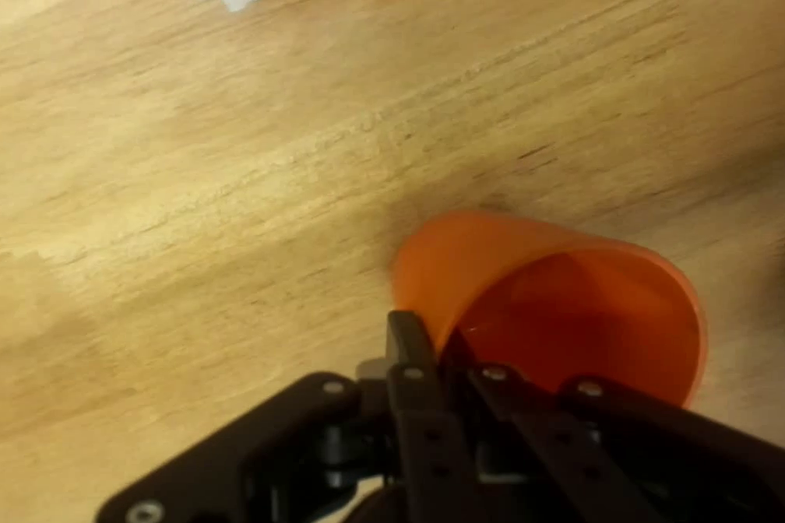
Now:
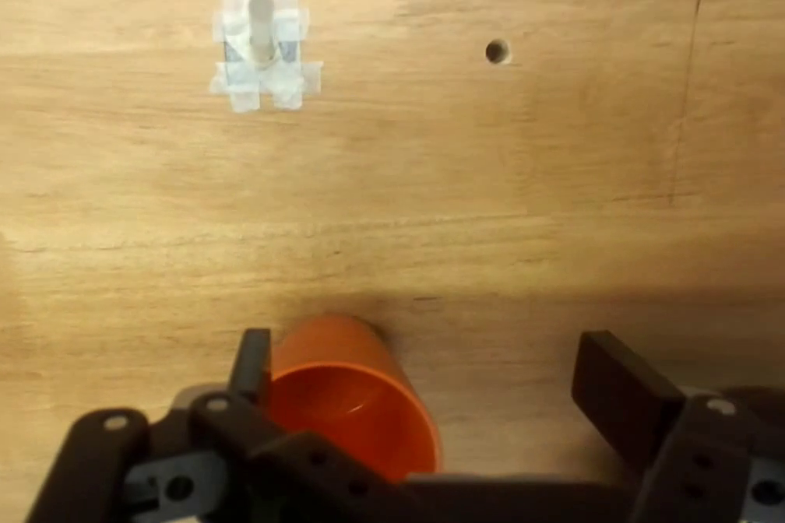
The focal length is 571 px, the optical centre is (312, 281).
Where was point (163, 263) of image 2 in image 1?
[217, 222]
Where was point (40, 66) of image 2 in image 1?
[1, 46]
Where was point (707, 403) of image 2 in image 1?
on the gripper
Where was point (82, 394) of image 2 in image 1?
[185, 393]
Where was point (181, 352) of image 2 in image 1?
[271, 315]
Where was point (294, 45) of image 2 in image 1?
out of view
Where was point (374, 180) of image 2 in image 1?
[425, 30]
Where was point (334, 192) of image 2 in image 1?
[381, 64]
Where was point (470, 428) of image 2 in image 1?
hidden
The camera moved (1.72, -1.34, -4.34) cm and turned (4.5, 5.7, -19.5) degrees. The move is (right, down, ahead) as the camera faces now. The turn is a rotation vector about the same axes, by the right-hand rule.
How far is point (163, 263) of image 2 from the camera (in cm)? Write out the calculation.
Match in image 1: (217, 222)
Lens distortion: small
With the camera's turn undone = (217, 222) rotated by (-4.5, -5.7, 19.5) degrees = (178, 227)
Shift in y = 227 - 263 = -36 px
Pixels from centre = 227 - 281 = -54 px
Depth = (focal length * move down - pixels from centre * move ahead) / shift = (571 * (-1.34) - (-54) * (-4.34)) / (-36) = (-765.14 - 234.36) / (-36) = -999.5 / (-36) = 27.8 cm
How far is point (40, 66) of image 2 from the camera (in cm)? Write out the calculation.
Match in image 1: (1, 46)
Lens distortion: small
With the camera's turn undone = (1, 46) rotated by (-4.5, -5.7, 19.5) degrees = (30, -15)
Shift in y = -15 - 66 = -81 px
Pixels from centre = -15 - 281 = -296 px
Depth = (focal length * move down - pixels from centre * move ahead) / shift = (571 * (-1.34) - (-296) * (-4.34)) / (-81) = (-765.14 - 1284.64) / (-81) = -2049.78 / (-81) = 25.3 cm
